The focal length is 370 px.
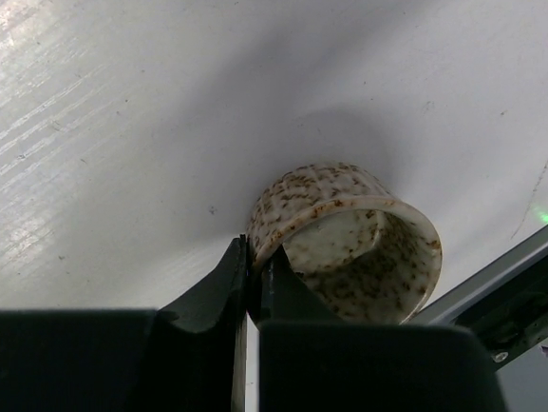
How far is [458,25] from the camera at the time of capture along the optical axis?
5.49 inches

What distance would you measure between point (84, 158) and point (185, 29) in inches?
2.15

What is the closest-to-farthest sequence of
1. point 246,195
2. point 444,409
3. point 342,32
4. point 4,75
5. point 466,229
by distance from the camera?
point 444,409 → point 4,75 → point 342,32 → point 246,195 → point 466,229

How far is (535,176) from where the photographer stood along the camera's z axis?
19.3 centimetres

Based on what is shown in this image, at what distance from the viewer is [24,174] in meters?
0.12

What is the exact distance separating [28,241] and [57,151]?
37 millimetres

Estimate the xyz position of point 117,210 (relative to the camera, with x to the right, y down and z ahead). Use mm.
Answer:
(-58, 2, 138)

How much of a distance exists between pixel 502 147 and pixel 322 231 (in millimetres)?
98

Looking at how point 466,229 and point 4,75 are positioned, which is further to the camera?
point 466,229

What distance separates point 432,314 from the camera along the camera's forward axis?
0.23m

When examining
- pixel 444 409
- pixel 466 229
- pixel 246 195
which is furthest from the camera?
pixel 466 229

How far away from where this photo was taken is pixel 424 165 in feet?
0.55

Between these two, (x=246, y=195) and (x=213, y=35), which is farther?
(x=246, y=195)

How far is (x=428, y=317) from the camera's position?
22.5 centimetres

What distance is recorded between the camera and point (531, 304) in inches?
9.40

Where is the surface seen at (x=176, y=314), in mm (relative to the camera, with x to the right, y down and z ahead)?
(-20, 22, 75)

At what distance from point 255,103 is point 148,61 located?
0.04m

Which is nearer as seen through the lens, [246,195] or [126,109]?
[126,109]

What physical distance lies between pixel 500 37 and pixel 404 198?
0.08m

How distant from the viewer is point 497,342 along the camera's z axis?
0.818 ft

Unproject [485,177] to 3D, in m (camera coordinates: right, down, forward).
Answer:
(0.105, -0.014, 0.183)

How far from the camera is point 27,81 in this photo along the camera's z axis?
0.11 m
